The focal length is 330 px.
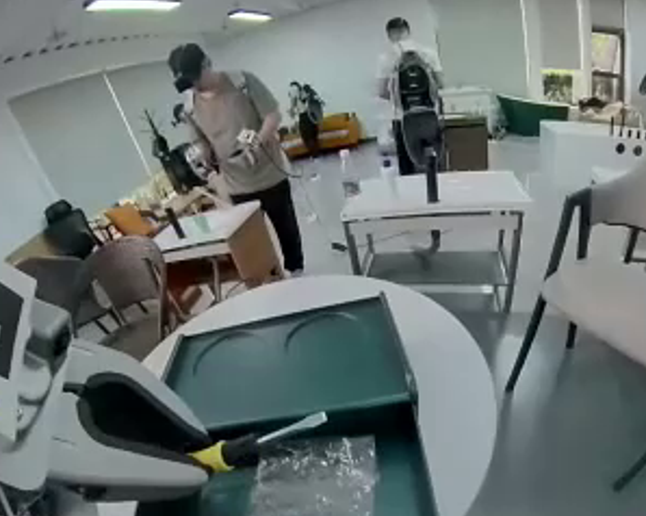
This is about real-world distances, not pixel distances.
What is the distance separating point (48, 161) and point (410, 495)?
16.965 ft

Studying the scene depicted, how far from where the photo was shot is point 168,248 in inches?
68.19

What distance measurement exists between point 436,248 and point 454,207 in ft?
1.131

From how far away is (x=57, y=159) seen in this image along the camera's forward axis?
147.23 inches

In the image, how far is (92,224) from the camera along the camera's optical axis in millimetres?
3926

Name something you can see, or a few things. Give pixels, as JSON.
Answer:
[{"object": "crinkled clear plastic bag", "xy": [317, 478]}]

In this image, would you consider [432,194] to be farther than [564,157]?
No

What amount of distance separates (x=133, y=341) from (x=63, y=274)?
0.437 meters

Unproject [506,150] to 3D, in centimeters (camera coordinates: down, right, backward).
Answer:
(-169.6, 264.7, -468.9)

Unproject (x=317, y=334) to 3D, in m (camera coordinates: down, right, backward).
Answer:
(0.079, -0.006, -0.335)

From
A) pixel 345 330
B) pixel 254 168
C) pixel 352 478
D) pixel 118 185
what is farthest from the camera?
pixel 118 185

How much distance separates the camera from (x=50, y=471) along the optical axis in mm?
98

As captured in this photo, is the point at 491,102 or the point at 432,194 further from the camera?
the point at 491,102

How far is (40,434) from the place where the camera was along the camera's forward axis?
0.101 metres

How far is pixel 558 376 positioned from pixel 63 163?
5.429 meters

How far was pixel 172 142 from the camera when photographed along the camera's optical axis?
18.487 ft

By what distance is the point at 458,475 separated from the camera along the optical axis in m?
0.234

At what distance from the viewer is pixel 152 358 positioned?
482 millimetres
